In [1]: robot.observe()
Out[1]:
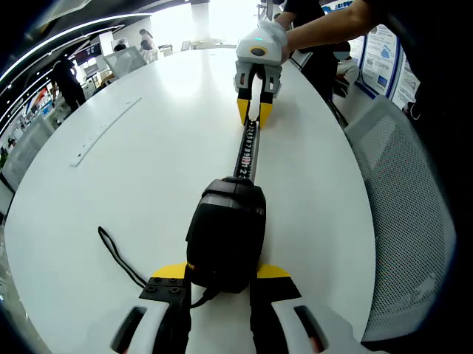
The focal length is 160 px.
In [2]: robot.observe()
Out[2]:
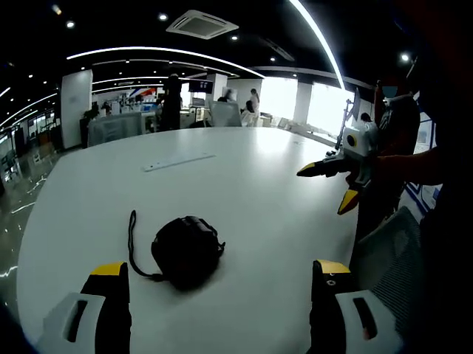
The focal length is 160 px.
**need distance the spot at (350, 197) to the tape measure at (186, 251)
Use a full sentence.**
Measured point to point, the spot at (350, 197) and the tape measure at (186, 251) are 0.244 m apart.

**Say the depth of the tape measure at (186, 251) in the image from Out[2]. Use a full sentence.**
Relative to the camera, the tape measure at (186, 251) in the image from Out[2] sits at a depth of 0.156 m.

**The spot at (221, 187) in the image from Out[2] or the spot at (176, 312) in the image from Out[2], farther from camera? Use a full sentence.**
Comparing how far the spot at (221, 187) in the image from Out[2] and the spot at (176, 312) in the image from Out[2] are from the camera, the farther is the spot at (221, 187) in the image from Out[2].

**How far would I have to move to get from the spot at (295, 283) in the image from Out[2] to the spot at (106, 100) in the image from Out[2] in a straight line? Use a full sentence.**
The 3D distance between the spot at (295, 283) in the image from Out[2] and the spot at (106, 100) in the image from Out[2] comes to 6.853 m.

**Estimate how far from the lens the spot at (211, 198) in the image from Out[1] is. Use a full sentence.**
The spot at (211, 198) in the image from Out[1] is at a depth of 0.087 m.

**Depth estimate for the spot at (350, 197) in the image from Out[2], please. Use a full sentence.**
The spot at (350, 197) in the image from Out[2] sits 0.191 m from the camera.

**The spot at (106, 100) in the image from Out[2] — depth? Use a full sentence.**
The z-distance from the camera to the spot at (106, 100) in the image from Out[2] is 3.900 m.

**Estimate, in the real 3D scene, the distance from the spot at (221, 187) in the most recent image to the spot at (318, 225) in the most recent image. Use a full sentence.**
A string stretched from the spot at (221, 187) in the most recent image to the spot at (318, 225) in the most recent image would measure 0.266 m.

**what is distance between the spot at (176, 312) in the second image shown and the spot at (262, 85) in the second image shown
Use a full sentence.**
In the real scene, the spot at (176, 312) in the second image shown and the spot at (262, 85) in the second image shown are separated by 6.604 m, point to point.

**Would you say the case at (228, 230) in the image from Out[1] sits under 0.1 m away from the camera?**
Yes

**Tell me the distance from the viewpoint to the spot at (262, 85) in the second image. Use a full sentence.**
The range from the camera to the spot at (262, 85) in the second image is 5.100 m.

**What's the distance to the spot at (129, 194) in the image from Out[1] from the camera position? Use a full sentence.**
Seen from the camera, the spot at (129, 194) in the image from Out[1] lies at a depth of 0.191 m.

